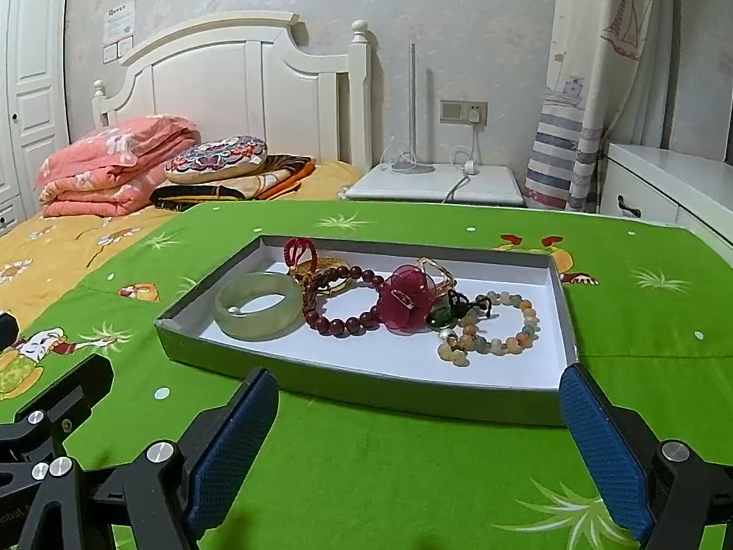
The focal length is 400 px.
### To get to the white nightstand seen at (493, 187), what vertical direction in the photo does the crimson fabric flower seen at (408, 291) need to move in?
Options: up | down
up

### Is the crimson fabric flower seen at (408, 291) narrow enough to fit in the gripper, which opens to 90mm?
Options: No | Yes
Yes

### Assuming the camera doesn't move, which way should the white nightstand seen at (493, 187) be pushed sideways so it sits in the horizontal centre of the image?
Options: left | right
left

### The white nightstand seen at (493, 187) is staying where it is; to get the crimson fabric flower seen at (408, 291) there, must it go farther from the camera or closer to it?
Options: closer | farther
farther

